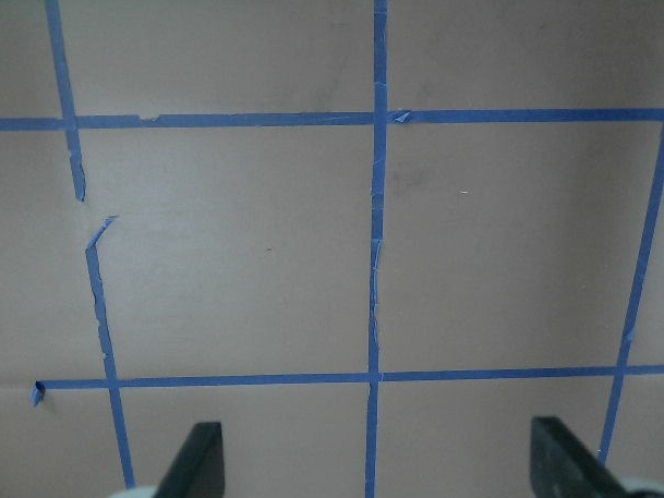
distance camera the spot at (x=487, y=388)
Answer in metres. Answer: Around 0.484 m
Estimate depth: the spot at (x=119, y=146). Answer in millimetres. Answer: Around 401 mm
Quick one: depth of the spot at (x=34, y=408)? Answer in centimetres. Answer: Around 47.5 cm
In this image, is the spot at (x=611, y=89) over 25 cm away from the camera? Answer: Yes
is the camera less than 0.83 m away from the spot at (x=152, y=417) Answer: Yes
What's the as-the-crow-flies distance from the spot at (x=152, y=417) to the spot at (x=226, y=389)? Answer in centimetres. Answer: Around 7.8 cm
